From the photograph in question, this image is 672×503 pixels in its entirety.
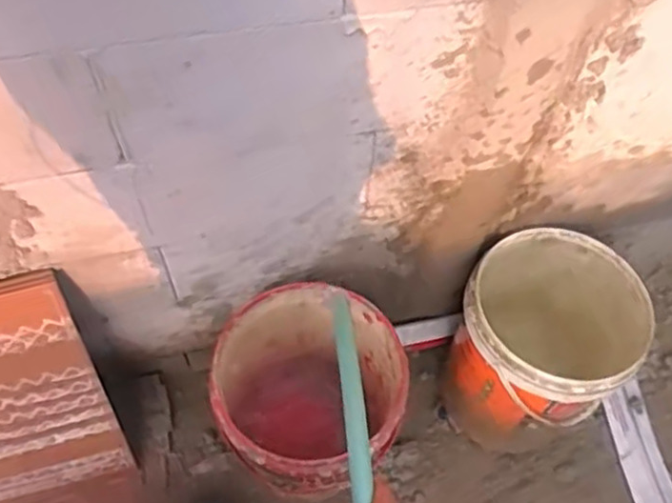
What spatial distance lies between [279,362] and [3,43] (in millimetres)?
861

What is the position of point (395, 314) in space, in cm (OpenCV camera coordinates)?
(12.7, 13.7, 154.3)

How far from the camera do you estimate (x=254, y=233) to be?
116.3cm

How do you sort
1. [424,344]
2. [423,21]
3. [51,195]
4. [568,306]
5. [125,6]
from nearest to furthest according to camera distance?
[125,6]
[423,21]
[51,195]
[568,306]
[424,344]

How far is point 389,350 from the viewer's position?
4.110 feet

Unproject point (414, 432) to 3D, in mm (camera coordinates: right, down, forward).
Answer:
(164, 381, 1500)

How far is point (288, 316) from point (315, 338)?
0.352ft

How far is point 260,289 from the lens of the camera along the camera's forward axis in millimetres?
1314

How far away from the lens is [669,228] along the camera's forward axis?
4.870ft

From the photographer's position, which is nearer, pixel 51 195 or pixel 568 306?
pixel 51 195

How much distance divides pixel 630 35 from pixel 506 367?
0.553 meters

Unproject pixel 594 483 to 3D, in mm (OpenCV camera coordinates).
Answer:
(542, 487, 1493)

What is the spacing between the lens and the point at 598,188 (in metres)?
1.265

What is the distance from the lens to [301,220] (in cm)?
115.6

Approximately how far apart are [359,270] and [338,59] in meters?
0.575

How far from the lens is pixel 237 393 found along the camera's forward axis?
4.795 feet

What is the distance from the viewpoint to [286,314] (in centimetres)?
131.6

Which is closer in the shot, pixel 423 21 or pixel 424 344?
pixel 423 21

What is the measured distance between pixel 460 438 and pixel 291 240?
610 millimetres

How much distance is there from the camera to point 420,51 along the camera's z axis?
2.863ft

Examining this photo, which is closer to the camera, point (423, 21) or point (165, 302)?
point (423, 21)

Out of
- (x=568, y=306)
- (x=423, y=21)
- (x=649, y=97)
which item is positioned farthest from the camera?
(x=568, y=306)

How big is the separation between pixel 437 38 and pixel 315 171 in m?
0.274
